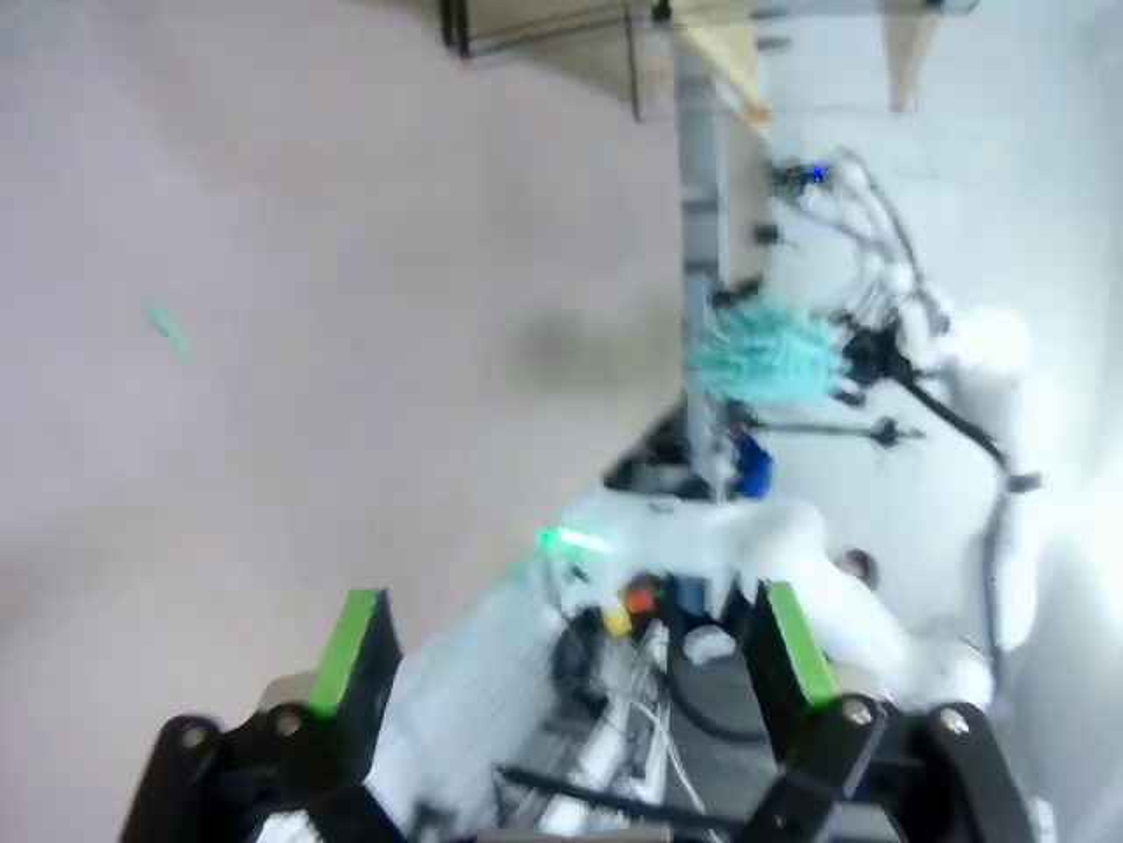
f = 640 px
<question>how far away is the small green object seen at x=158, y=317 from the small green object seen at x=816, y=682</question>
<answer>About 11.0 inches apart.</answer>
